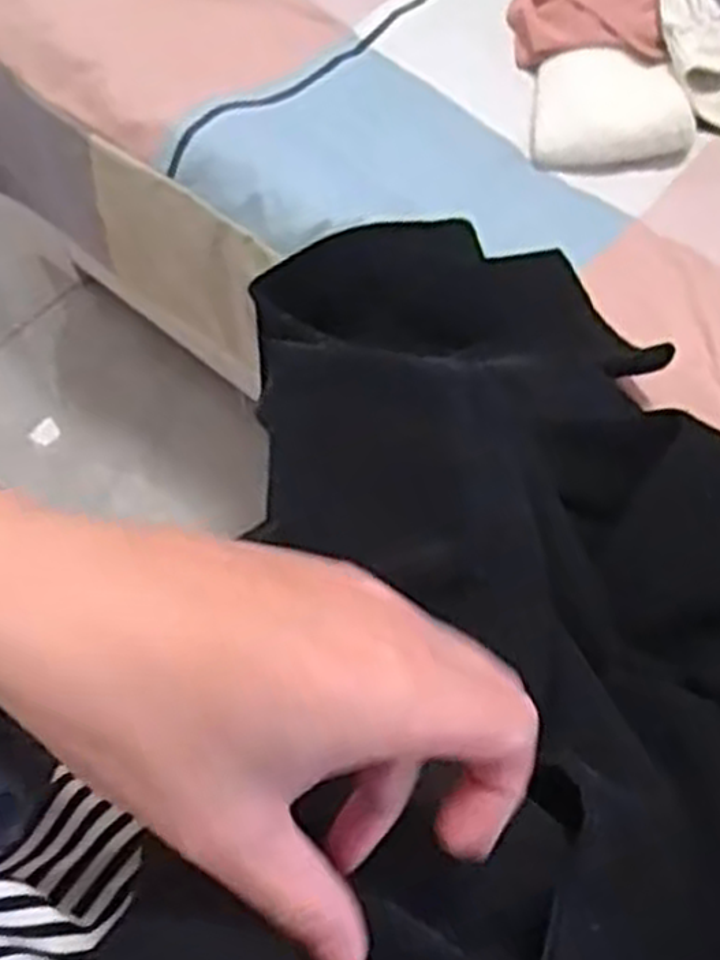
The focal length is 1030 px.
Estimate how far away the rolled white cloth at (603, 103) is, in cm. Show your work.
Opposite edges: (531, 119), (696, 119)
Actual size ≈ 13.9 cm
Apparent size = 696 - 531 = 165 px
Distance from the camera = focal length * actual size / apparent size = 1030 * 13.9 / 165 = 86.8 cm
